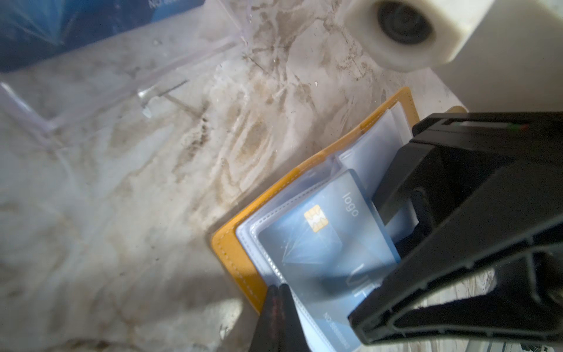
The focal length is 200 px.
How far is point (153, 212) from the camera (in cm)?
8.1
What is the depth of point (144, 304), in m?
0.07
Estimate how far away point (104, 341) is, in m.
0.07
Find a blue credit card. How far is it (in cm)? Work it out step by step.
Position in the image: (329, 247)
Endpoints: (297, 297), (386, 233)
Span in pixels = √((386 − 297)² + (297 − 233)²) = 110 px
Real span ≈ 5.2 cm
Depth = focal length × real span / span in pixels = 200 × 5.2 / 110 = 9.5 cm
